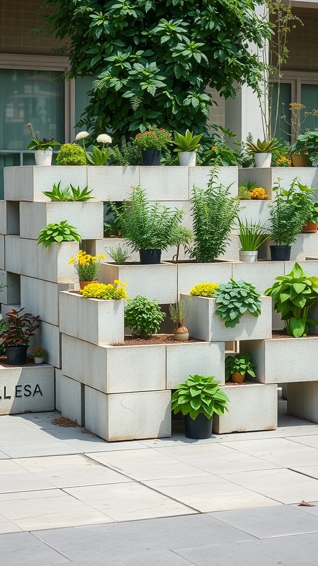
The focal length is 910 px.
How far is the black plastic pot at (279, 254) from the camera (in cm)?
1022.7
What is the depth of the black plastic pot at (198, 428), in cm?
855.5
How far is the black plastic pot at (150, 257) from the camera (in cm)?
945.3
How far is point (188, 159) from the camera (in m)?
10.445
